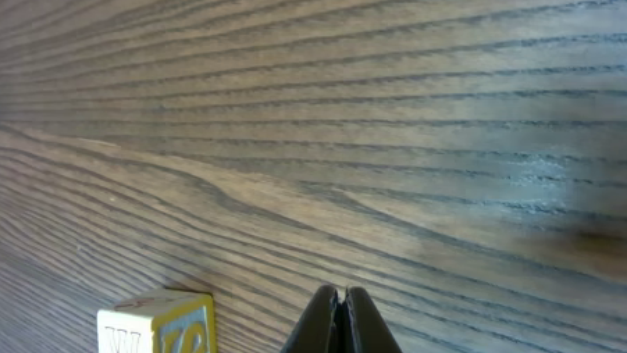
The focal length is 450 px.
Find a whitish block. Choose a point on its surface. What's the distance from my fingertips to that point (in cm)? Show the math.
Where the fingertips would meet: at (338, 312), depth ~ 9.5 cm
Whitish block: at (156, 327), depth ~ 15.5 cm
Ahead = object depth - fingertip depth = 15.5 - 9.5 = 6.0 cm
Right of the fingertips ~ -6.3 cm
Down from the fingertips ~ 2.8 cm
Total distance = sqrt(ahead**2 + right**2 + down**2) = sqrt(6.0**2 + (-6.3)**2 + 2.8**2) = 9.1 cm
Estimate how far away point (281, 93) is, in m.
0.161
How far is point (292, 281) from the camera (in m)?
0.160
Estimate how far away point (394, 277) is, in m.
0.141
